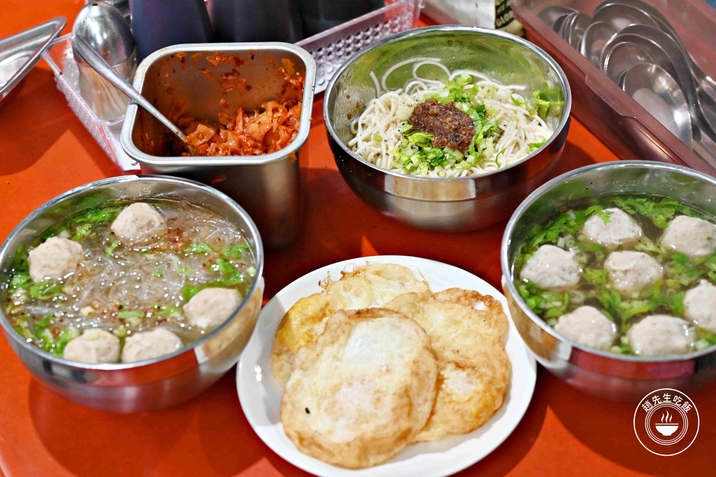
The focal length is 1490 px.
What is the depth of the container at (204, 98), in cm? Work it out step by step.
Edge pixels: (271, 43), (271, 249)
True size ≈ 14.6 cm
Size in pixels = 249 - 43 = 206 px
Depth = focal length * true size / size in pixels = 1490 * 14.6 / 206 = 105.6 cm
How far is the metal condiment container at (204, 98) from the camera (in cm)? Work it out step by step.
Edge pixels: (270, 42), (270, 248)
True size ≈ 14.6 cm
Size in pixels = 248 - 42 = 206 px
Depth = focal length * true size / size in pixels = 1490 * 14.6 / 206 = 105.6 cm
